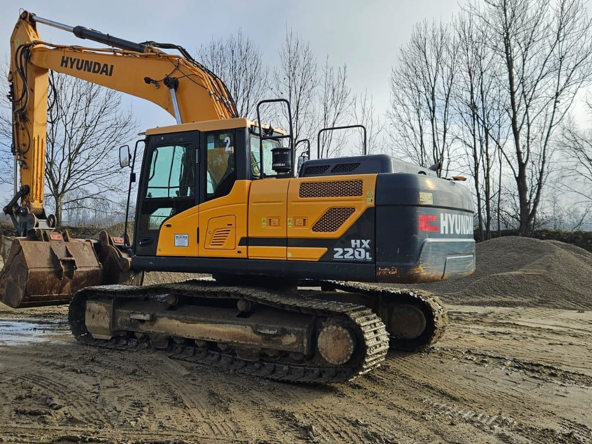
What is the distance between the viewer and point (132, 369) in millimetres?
6016

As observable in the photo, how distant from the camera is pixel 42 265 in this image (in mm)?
7418

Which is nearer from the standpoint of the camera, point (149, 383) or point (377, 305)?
point (149, 383)

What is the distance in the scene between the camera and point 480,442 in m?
4.41

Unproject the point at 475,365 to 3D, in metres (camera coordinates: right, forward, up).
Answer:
(2.07, 6.84, -1.67)

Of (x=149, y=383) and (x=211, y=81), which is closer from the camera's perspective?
(x=149, y=383)

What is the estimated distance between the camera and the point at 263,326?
5866 mm

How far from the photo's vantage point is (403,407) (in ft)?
17.0

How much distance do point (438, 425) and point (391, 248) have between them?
5.21ft

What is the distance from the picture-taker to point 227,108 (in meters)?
7.49

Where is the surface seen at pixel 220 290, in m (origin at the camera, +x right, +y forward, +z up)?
(-0.84, 6.12, -0.75)

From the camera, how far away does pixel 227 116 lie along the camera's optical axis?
747 centimetres

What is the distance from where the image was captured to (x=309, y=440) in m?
4.30

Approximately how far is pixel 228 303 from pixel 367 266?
1.80 metres

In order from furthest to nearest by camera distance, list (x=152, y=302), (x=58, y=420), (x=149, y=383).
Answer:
(x=152, y=302) → (x=149, y=383) → (x=58, y=420)

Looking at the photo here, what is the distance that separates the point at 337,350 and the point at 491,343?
3.68 m

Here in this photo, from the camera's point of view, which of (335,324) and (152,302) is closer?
(335,324)

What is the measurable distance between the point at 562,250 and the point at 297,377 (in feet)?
39.3

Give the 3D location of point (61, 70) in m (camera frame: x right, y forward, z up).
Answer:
(-3.67, 8.35, 2.38)

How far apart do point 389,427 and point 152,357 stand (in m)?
3.10

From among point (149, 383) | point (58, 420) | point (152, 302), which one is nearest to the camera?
point (58, 420)

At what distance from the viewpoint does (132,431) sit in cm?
425

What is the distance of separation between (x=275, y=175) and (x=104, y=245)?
12.3ft
